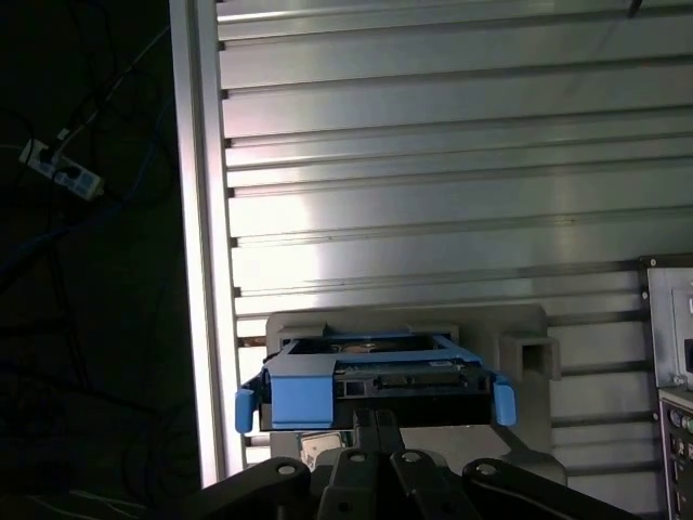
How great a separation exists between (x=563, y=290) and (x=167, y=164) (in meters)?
1.082

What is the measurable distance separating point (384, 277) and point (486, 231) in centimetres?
8.8

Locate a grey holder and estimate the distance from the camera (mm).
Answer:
[509, 326], 330 mm

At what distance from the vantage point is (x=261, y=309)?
0.340 metres

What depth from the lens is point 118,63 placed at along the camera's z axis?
1.149 meters

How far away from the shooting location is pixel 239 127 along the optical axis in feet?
1.116

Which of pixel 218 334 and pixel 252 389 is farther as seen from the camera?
pixel 218 334

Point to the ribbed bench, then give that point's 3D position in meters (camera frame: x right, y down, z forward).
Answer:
[433,163], at (0.069, -0.081, 0.338)

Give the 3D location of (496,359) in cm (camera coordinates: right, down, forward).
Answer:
(11.4, 7.1, 32.5)

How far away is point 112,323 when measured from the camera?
1.140 m

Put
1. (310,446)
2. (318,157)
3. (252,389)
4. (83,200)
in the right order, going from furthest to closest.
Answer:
(83,200) > (318,157) > (310,446) > (252,389)

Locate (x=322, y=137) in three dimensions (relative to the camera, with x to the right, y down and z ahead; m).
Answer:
(-0.019, -0.102, 0.340)

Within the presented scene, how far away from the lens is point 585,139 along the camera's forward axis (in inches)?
13.22

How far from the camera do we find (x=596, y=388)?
1.095 feet

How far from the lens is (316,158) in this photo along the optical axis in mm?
340

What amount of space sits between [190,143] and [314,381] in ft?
0.794

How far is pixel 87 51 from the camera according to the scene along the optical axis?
1149 mm

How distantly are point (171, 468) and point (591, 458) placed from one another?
1127 mm

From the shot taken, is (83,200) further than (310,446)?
Yes
